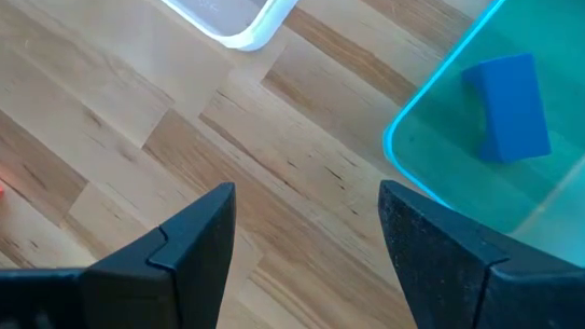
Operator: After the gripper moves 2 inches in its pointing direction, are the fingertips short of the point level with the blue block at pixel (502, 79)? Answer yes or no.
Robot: yes
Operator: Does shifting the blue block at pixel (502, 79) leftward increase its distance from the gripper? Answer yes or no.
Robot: no
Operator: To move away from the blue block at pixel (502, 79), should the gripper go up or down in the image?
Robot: down
